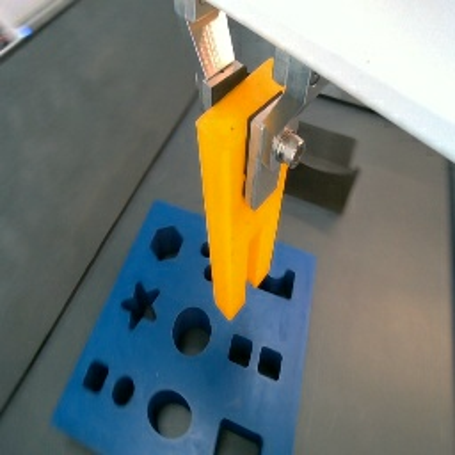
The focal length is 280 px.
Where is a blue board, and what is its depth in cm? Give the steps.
Location: (139, 358)
Edge pixels: (99, 316), (301, 386)
Size in the image = sqrt((301 - 99)**2 + (386 - 316)**2) = 214 px
Real size ~ 22.9 cm
Distance = focal length * real size / size in the image = 280 * 22.9 / 214 = 30.0 cm
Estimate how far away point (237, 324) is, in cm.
31.4
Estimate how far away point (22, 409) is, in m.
0.321
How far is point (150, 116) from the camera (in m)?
0.500
